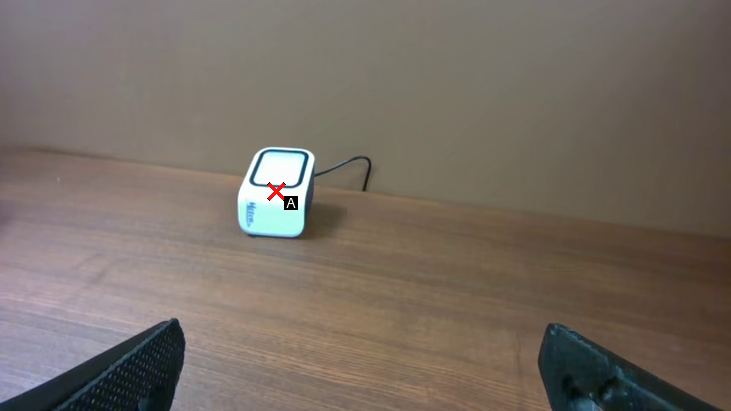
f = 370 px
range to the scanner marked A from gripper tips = 0.405 m
